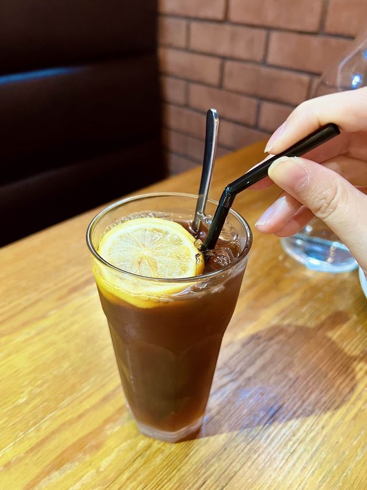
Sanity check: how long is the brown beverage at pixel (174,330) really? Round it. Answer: ~13cm.
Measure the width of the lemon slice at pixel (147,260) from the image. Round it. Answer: ~6cm.
